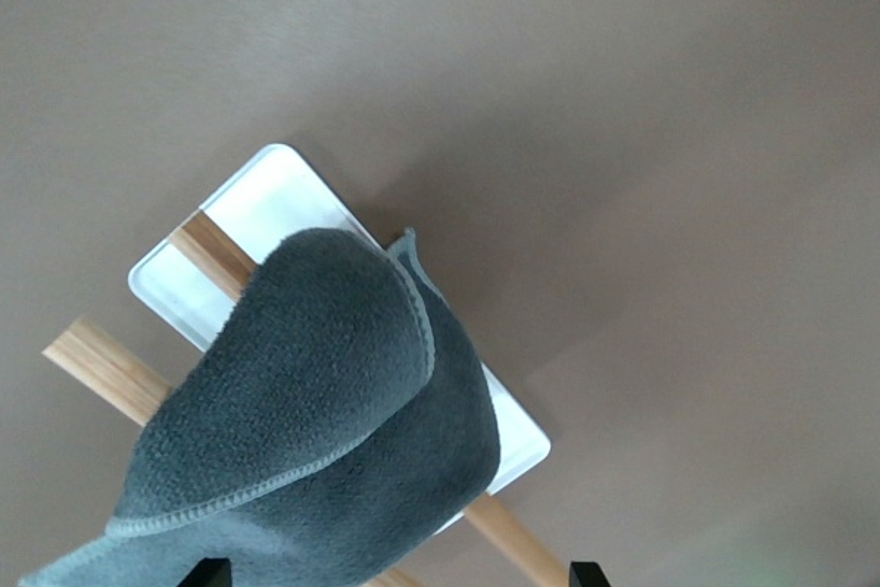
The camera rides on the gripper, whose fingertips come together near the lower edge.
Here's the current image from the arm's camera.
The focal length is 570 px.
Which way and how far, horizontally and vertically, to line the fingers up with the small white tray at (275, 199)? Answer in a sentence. In the wrist camera view, aligning the jaws with the small white tray takes a move of 0.068 m left and 0.128 m up.
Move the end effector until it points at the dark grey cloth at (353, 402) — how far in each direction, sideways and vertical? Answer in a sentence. The alignment correction needed for the dark grey cloth at (353, 402) in the gripper's frame is 0.017 m left and 0.045 m up.
